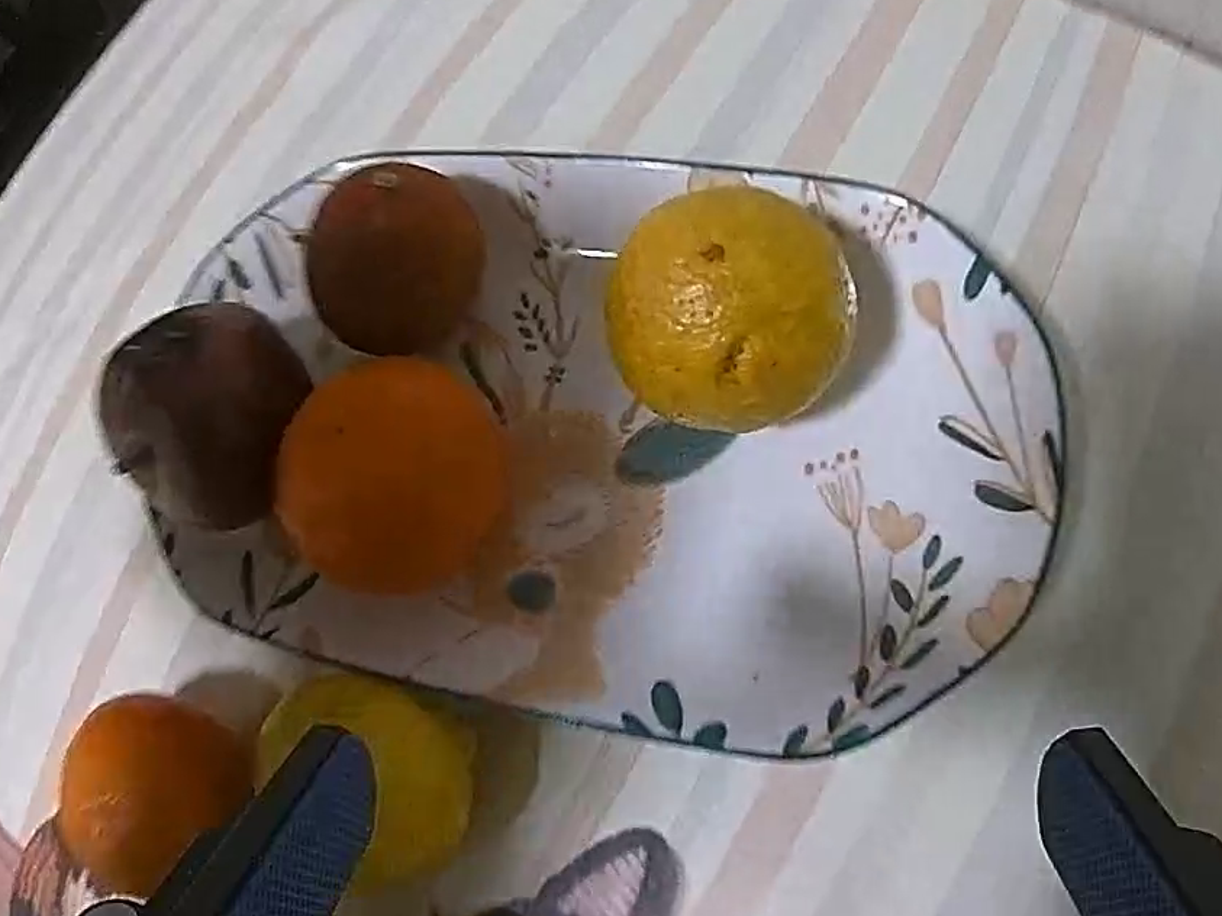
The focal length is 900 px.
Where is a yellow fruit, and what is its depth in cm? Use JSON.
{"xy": [728, 300], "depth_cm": 19.8}
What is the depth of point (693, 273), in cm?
19.8
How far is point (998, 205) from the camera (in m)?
0.268
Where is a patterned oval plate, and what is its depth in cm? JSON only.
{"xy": [784, 589], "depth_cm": 23.7}
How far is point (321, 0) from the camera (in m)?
0.332
